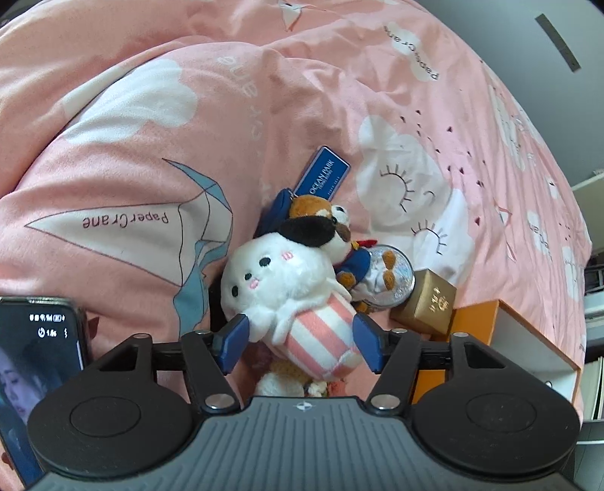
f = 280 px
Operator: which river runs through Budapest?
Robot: The Danube runs through Budapest.
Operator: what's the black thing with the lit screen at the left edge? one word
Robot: Phone
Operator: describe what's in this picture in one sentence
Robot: A gripper with blue-tipped fingers is over some small plush toys on pink patterned bedding, with a few other items lying nearby.
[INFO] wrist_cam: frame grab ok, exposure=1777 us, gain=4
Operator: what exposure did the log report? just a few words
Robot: 1777 us
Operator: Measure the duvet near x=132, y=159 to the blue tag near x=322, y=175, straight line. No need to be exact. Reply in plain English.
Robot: About 18 cm apart.
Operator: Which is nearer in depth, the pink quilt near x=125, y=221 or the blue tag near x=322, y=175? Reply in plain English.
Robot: the pink quilt
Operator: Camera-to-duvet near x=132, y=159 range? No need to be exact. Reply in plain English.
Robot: About 12 cm from the camera.
